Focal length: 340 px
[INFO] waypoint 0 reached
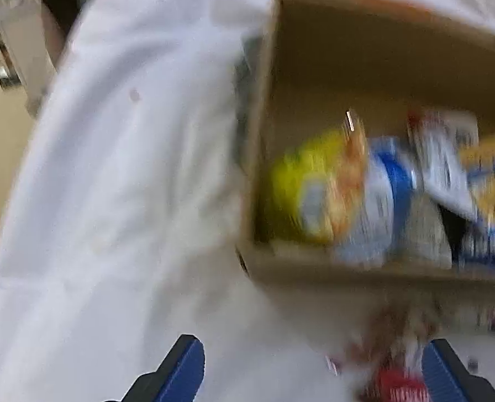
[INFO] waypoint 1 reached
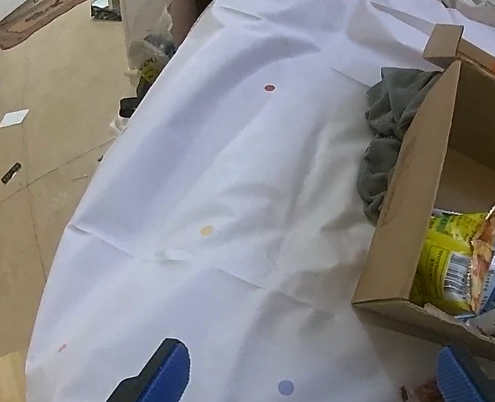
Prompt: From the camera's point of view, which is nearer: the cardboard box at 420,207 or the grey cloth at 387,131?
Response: The cardboard box

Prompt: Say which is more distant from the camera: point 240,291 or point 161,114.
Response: Point 161,114

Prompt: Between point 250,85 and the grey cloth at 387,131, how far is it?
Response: Roughly 5.9 in

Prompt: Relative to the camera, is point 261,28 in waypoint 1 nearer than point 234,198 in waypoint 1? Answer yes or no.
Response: No

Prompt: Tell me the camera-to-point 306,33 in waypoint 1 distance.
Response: Roughly 15.8 in

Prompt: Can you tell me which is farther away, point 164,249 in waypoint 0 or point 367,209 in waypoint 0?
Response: Point 164,249 in waypoint 0

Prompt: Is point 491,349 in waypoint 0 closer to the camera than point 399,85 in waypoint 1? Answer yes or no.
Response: Yes

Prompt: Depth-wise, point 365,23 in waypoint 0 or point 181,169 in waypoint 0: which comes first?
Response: Point 365,23 in waypoint 0

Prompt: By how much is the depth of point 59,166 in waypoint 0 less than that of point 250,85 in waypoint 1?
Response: 2.2 in

